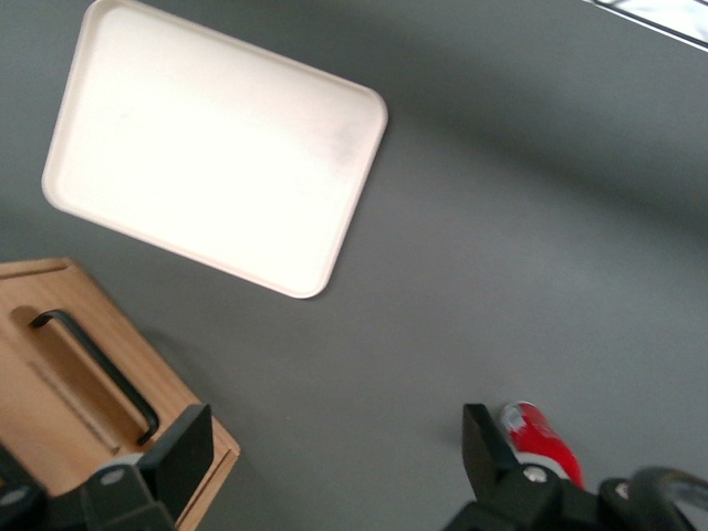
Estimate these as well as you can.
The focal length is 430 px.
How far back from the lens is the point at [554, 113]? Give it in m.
Around 0.506 m

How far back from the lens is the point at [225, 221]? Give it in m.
Around 0.537 m

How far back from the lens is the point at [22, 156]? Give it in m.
Around 0.538 m

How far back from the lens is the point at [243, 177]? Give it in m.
Around 0.530 m

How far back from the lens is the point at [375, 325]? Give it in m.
Around 0.546 m

